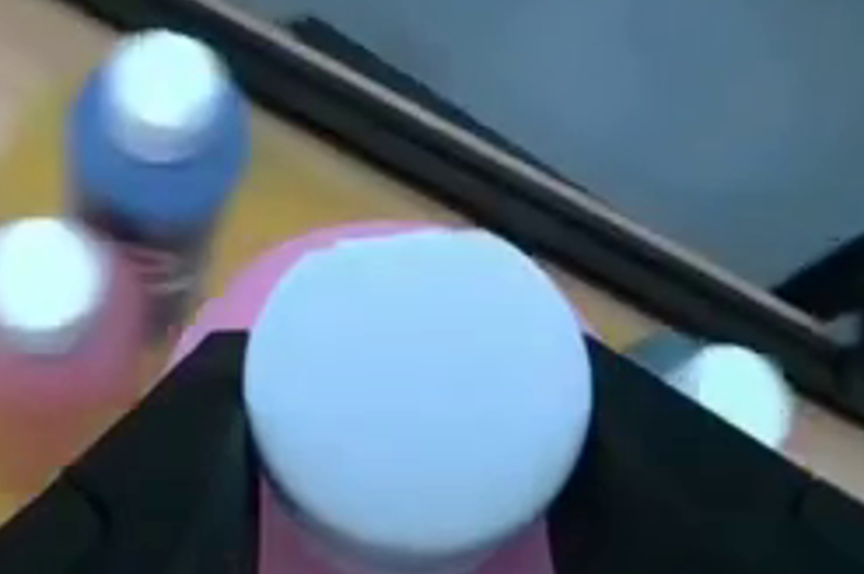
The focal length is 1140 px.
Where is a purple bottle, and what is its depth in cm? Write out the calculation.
Location: (155, 117)
Opposite edges: (71, 185), (236, 185)
Size in pixels = 236 - 71 = 165 px
True size ≈ 4.3 cm
Depth = focal length · true size / size in pixels = 1140 · 4.3 / 165 = 29.7 cm
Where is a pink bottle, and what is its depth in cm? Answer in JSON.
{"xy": [47, 302], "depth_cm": 25.3}
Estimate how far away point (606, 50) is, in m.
1.566
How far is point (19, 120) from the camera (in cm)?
44.6
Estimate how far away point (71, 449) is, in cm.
32.0
